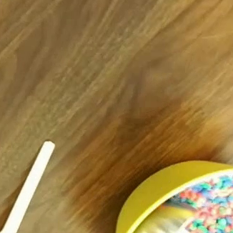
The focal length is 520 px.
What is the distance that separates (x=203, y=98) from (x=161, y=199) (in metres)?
0.10

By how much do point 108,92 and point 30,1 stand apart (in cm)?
9.9

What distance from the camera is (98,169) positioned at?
0.46 metres

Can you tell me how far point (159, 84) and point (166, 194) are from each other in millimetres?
90

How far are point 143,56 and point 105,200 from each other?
13.5 centimetres

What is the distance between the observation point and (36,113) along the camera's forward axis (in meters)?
0.41

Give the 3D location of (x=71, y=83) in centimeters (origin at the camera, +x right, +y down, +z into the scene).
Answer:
(-3.5, -2.6, 40.9)

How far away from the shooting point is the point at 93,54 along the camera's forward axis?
0.41 m

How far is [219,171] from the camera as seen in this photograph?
1.379ft

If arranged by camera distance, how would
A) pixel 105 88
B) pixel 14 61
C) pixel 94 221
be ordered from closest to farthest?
pixel 14 61, pixel 105 88, pixel 94 221

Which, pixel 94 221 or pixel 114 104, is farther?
pixel 94 221

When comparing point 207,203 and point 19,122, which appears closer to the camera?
point 19,122

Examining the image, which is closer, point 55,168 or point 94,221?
point 55,168

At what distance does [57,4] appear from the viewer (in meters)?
0.38

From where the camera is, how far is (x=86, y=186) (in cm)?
45.9

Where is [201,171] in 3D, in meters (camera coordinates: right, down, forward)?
(0.066, 0.044, 0.431)

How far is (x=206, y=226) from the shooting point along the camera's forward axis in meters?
0.50

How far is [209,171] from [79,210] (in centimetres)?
11.9

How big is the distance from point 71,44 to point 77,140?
0.269 ft

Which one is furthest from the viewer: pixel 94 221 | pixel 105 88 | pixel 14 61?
pixel 94 221

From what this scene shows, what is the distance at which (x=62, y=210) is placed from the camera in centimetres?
46.1

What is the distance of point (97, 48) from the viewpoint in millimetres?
405

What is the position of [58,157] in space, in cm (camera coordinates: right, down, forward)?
(-4.8, 3.4, 43.6)
